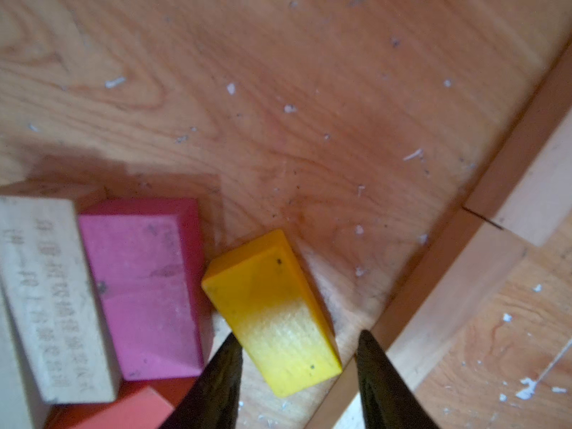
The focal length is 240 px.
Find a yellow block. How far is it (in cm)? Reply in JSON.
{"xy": [256, 286], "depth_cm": 8.0}
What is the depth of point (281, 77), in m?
0.07
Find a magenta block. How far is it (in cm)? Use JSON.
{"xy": [141, 236], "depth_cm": 7.1}
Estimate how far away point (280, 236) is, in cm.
8.4
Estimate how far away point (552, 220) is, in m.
0.08
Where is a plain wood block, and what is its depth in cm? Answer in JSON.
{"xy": [27, 212], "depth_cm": 6.7}
